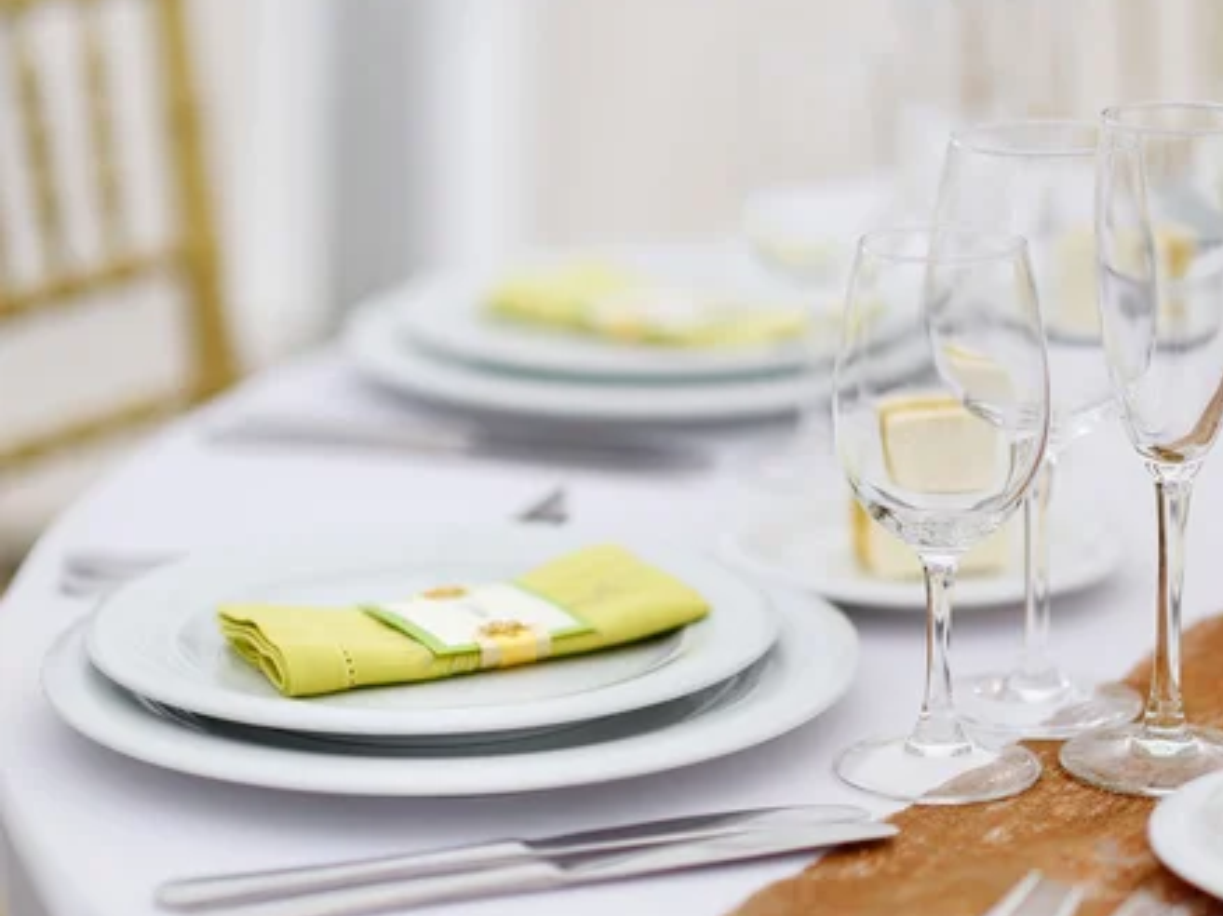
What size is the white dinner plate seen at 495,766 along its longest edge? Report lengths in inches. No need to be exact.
Approximately 10 inches.
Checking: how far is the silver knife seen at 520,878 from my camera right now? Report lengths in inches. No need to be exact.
Approximately 41 inches.
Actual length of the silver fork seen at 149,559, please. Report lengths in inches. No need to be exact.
Approximately 8 inches.
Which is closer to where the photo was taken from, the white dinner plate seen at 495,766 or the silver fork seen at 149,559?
The white dinner plate.
